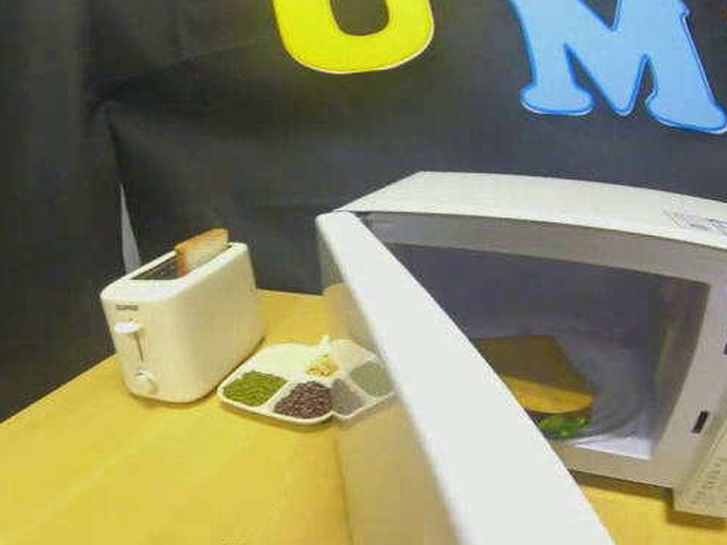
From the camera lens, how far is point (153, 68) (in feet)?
2.886

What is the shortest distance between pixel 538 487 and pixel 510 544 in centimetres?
2.0

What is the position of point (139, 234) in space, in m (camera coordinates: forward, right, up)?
(1.038, -0.504, 0.115)

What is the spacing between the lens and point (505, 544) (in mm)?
87

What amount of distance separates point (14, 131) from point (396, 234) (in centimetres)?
85.0

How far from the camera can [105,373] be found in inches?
23.57

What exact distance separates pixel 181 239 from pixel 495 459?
39.04 inches

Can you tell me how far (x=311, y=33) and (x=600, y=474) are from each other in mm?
833

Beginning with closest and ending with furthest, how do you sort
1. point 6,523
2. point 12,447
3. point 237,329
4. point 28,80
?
1. point 6,523
2. point 12,447
3. point 237,329
4. point 28,80

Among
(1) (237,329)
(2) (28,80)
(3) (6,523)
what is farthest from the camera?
(2) (28,80)

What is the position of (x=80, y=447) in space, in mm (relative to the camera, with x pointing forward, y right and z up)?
(427, -302, -214)

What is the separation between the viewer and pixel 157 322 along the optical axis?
485 millimetres

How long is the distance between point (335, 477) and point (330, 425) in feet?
0.269

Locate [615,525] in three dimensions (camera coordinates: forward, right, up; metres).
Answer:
(0.308, 0.226, -0.209)

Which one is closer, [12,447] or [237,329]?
[12,447]

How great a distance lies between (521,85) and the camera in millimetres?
675

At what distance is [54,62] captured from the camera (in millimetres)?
814

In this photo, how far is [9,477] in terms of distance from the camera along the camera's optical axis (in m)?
0.367

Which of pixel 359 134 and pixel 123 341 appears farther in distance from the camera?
pixel 359 134

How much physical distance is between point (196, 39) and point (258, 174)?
1.163 feet

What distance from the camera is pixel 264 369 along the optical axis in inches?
23.14

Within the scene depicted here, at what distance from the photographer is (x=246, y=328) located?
0.647 metres

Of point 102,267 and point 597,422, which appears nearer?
point 597,422
